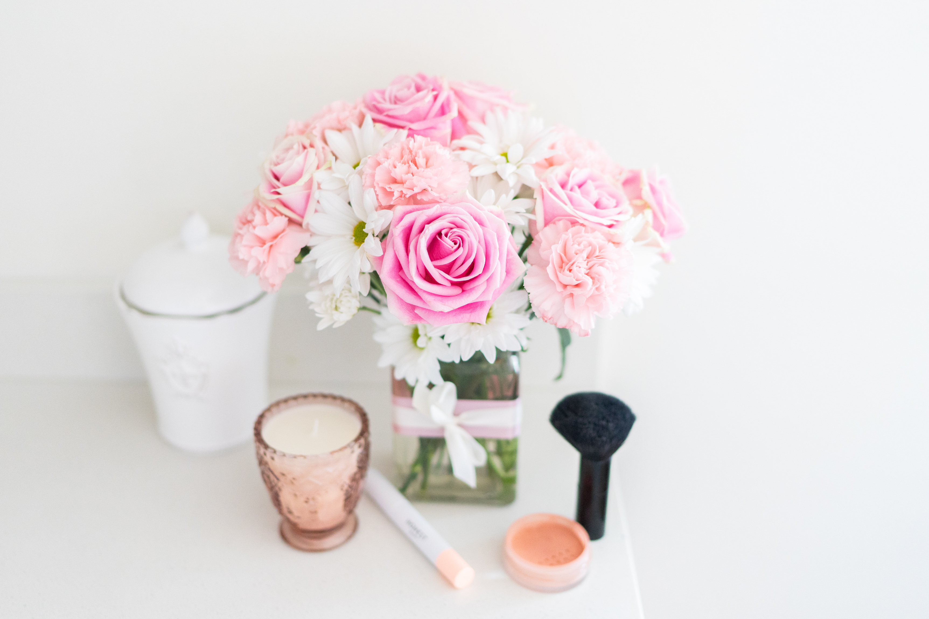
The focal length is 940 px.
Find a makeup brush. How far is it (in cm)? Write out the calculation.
Pixel: (594, 449)
Opposite edges: (593, 391), (594, 538)
Span in pixels = sqrt((594 - 593)**2 + (538 - 391)**2) = 147 px
True span ~ 9.7 cm
Depth = focal length * true span / span in pixels = 940 * 9.7 / 147 = 62.0 cm
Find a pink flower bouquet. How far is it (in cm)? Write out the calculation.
Pixel: (452, 223)
Opposite edges: (248, 204), (675, 238)
Span in pixels = sqrt((675 - 248)**2 + (238 - 204)**2) = 428 px
True span ~ 25.9 cm
Depth = focal length * true span / span in pixels = 940 * 25.9 / 428 = 56.9 cm
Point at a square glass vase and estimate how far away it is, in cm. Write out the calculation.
Pixel: (434, 456)
Opposite edges: (436, 500), (499, 350)
Span in pixels = sqrt((499 - 436)**2 + (500 - 350)**2) = 163 px
True span ~ 11.7 cm
Depth = focal length * true span / span in pixels = 940 * 11.7 / 163 = 67.5 cm
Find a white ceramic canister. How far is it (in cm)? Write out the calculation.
Pixel: (200, 338)
Opposite edges: (185, 221), (222, 447)
Span in pixels = sqrt((222 - 185)**2 + (447 - 221)**2) = 229 px
True span ~ 17.1 cm
Depth = focal length * true span / span in pixels = 940 * 17.1 / 229 = 70.2 cm
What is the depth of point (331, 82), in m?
0.733
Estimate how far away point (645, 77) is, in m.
0.719
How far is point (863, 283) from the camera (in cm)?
78.2
